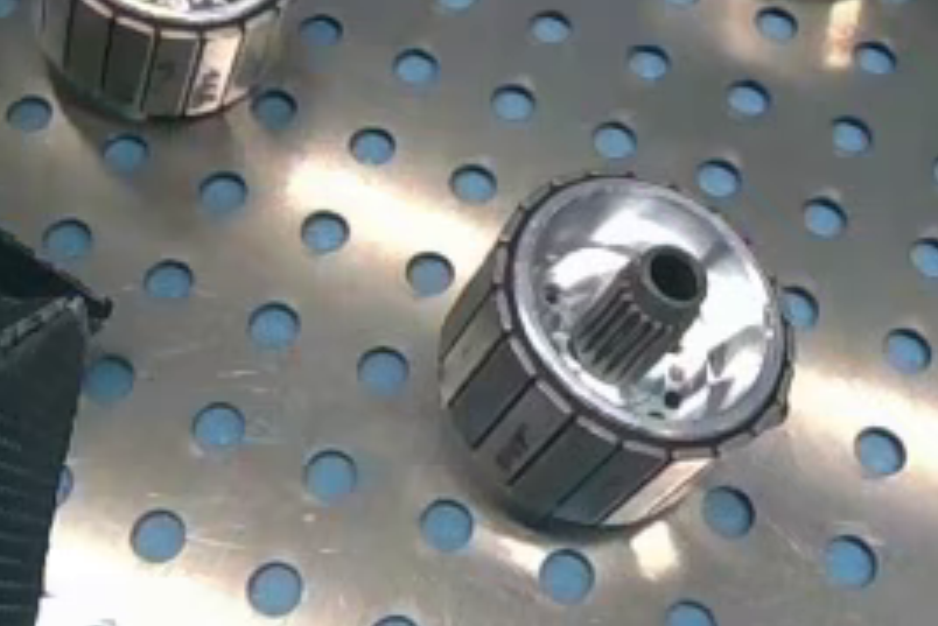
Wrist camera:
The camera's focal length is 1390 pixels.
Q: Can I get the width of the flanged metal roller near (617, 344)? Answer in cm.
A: 4.4 cm
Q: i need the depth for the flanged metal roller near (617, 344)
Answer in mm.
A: 164 mm
